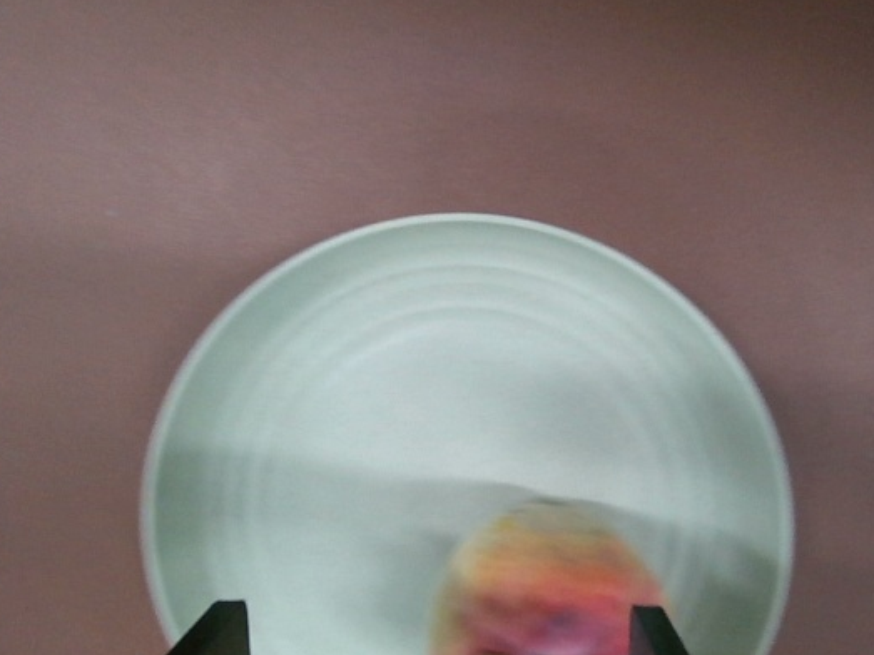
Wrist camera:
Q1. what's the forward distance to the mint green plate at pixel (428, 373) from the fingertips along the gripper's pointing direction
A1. ~8.3 cm

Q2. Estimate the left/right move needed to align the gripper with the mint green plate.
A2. 1.0 cm left

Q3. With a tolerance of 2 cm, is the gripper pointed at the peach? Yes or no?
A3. No

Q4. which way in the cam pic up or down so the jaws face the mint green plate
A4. Up

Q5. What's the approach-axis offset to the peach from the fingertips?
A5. ~6.0 cm

